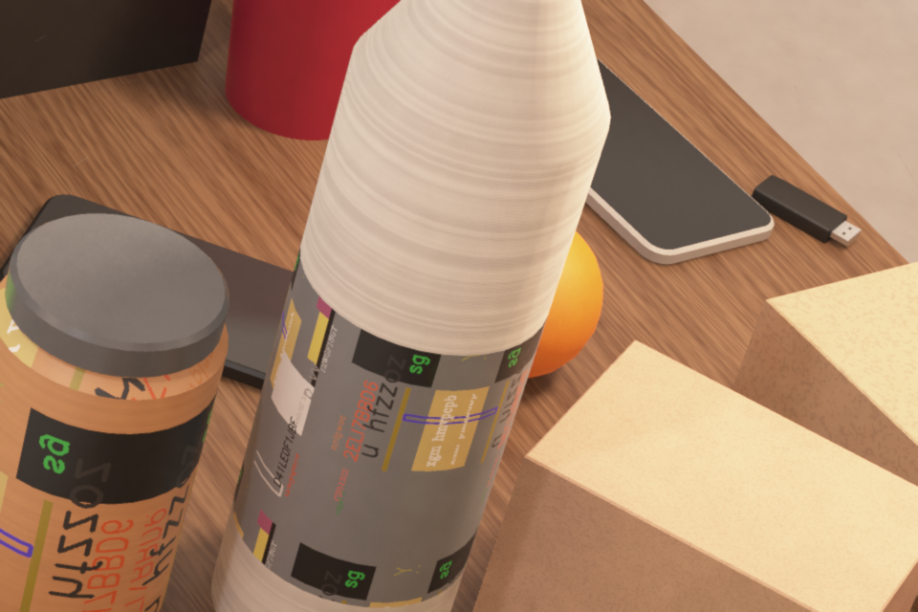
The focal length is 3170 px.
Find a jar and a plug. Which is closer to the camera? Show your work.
Jar: pixel (102, 409), depth ≈ 104.9 cm
Plug: pixel (804, 211), depth ≈ 145.7 cm
Comparison: 104.9 < 145.7
Closer: jar
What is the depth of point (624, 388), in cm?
117.3
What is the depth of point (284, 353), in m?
1.088
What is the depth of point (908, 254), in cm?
303.7
